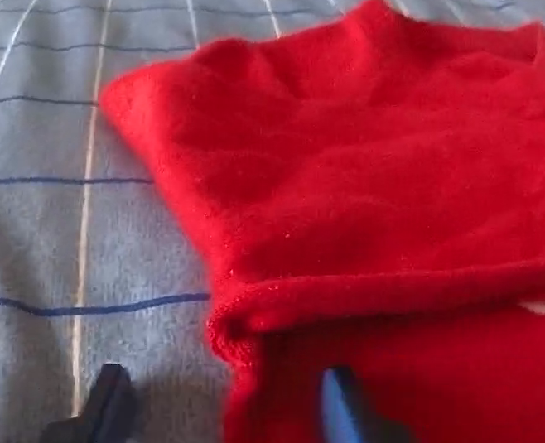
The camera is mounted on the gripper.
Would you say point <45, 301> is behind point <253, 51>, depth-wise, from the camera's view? No
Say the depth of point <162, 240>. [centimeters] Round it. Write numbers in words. Sixteen centimetres
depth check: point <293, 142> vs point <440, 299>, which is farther Point <293, 142>
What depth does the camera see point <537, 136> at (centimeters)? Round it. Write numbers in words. Twenty-two centimetres
